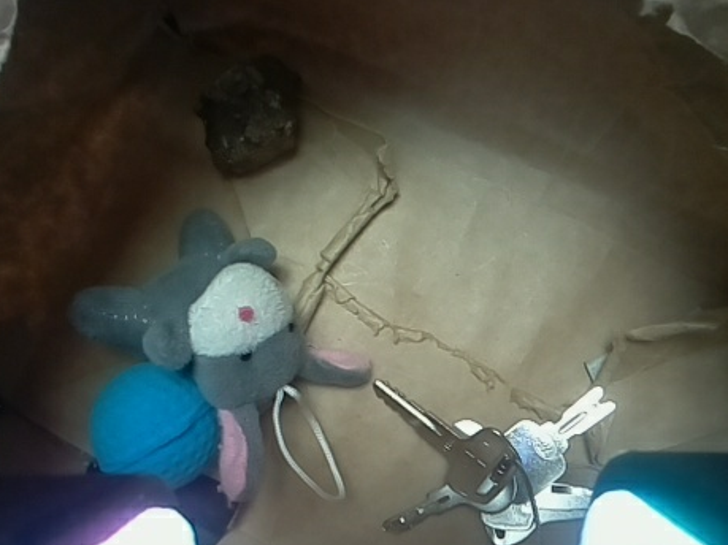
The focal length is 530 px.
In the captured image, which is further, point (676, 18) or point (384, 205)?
point (384, 205)

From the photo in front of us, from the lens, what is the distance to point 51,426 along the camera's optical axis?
18.3 centimetres

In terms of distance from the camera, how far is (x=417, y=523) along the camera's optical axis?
17.7 centimetres

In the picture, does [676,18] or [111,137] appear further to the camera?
[111,137]

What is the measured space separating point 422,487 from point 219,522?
72 millimetres

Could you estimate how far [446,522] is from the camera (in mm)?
176

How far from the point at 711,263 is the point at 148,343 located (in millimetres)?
185

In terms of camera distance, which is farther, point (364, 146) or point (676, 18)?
point (364, 146)

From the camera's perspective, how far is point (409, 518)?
0.581ft

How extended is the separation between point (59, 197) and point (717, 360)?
0.779ft

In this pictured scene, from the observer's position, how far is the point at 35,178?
17.4 cm

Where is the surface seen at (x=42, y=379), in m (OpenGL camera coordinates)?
(-0.119, -0.039, -0.185)

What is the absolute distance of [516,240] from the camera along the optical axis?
18.6 centimetres

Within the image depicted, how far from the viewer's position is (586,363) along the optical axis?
0.592 feet

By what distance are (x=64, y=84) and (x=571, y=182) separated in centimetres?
16.8

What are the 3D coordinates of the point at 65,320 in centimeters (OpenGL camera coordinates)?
(-10.9, -1.7, -18.7)

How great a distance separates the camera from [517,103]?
178 millimetres

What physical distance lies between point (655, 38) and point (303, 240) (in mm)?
119

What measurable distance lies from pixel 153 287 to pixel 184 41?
0.091m

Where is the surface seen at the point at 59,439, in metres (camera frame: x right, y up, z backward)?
(-0.112, -0.060, -0.182)

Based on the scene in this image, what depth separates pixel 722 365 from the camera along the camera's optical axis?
17.3cm
